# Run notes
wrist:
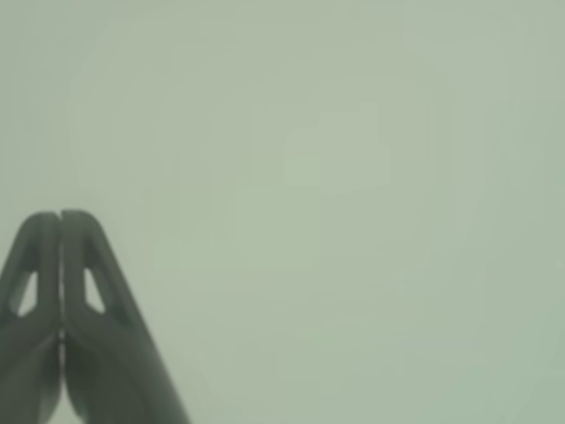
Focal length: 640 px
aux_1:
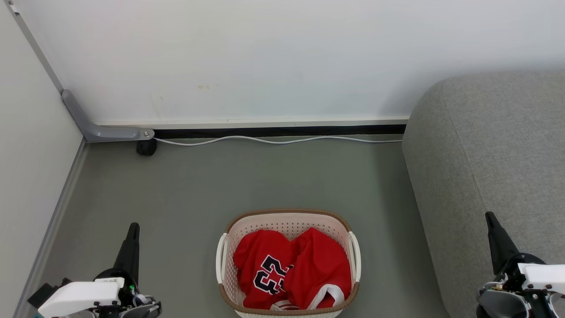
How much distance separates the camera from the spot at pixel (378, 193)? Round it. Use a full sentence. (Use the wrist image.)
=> By my estimate, the spot at pixel (378, 193) is 0.87 m from the camera.
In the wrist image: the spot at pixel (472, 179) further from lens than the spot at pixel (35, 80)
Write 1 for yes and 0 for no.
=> 1
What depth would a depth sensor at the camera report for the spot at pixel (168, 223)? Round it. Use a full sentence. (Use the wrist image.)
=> From the lens, the spot at pixel (168, 223) is about 0.83 m away.
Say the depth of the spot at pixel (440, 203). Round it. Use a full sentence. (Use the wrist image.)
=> Looking through the camera, the spot at pixel (440, 203) is about 0.90 m away.
